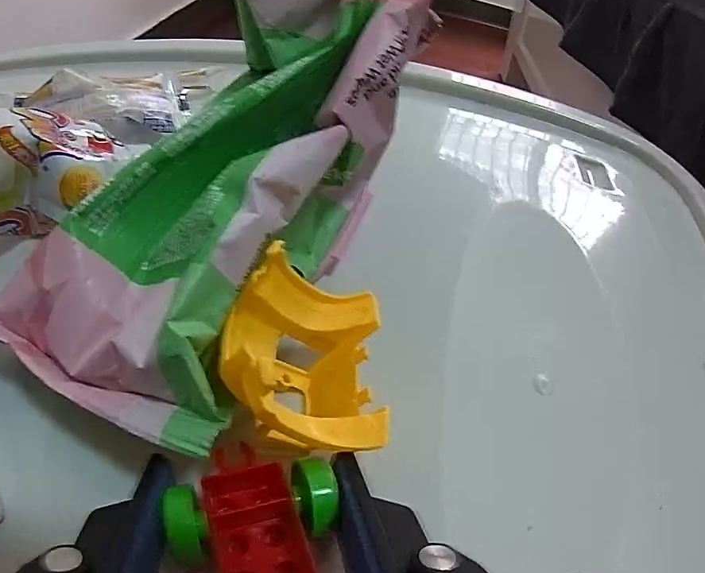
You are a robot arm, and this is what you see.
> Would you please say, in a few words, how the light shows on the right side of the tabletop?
Bright, glossy reflections
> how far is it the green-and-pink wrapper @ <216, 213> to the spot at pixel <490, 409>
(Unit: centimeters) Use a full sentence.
Going straight from the green-and-pink wrapper @ <216, 213> to the spot at pixel <490, 409> covers 9.7 cm.
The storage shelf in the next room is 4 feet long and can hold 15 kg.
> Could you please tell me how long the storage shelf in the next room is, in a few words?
4 feet long
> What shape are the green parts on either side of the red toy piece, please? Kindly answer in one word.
Round
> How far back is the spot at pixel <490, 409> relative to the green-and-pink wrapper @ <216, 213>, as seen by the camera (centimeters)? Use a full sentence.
The depth gap between the green-and-pink wrapper @ <216, 213> and the farther spot at pixel <490, 409> is 3.3 cm.
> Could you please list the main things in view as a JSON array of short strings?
["green-and-pink plastic packet", "yellow plastic toy part", "red toy piece with green wheels", "clear printed wrapper", "pale glossy tabletop", "black gripper fingers", "dark cloth"]
